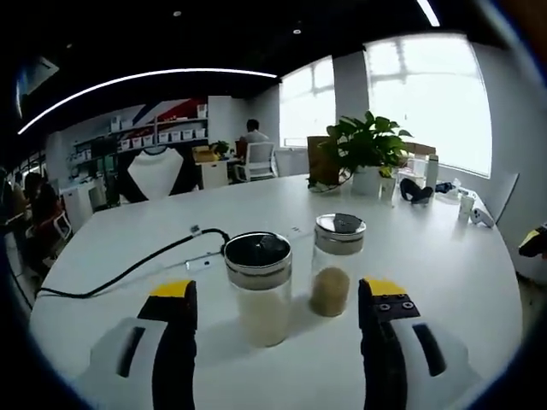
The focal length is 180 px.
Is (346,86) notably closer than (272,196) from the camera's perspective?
No

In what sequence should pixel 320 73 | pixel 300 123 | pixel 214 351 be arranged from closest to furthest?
pixel 214 351 < pixel 320 73 < pixel 300 123

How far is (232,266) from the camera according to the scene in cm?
12.1

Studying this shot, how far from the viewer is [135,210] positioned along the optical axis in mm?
559

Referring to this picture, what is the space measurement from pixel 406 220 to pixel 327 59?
3245 millimetres

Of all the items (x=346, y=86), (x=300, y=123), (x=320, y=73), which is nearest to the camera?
(x=346, y=86)

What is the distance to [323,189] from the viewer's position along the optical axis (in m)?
0.813

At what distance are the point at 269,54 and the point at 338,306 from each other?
12.590 ft

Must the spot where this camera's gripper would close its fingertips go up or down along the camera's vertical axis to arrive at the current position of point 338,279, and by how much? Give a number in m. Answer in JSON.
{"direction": "down", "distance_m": 0.032}

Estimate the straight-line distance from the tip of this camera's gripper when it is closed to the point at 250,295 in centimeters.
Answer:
2.9

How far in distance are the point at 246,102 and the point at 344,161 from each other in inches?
194.47

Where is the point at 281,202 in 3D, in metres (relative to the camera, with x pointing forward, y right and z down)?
(0.642, 0.008, -0.004)

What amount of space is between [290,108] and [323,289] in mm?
4013

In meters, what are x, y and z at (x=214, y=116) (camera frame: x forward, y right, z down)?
(4.238, -1.735, -2.332)

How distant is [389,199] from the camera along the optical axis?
66.2 centimetres

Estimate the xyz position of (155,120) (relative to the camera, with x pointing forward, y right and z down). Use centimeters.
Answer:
(339.3, -313.4, -207.4)

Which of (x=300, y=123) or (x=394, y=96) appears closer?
(x=394, y=96)

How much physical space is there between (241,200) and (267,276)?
565mm

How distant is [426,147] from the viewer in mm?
1146

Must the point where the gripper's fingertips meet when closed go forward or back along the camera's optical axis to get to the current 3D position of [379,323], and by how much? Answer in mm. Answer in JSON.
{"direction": "back", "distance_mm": 68}

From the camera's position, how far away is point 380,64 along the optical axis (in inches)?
64.76

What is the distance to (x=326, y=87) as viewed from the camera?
2614 millimetres

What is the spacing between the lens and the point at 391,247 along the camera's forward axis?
13.05 inches

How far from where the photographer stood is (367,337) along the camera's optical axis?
2.33 inches

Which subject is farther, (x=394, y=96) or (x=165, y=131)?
(x=165, y=131)

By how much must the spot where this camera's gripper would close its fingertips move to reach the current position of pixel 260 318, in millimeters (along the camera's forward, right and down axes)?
(12, -14, 53)
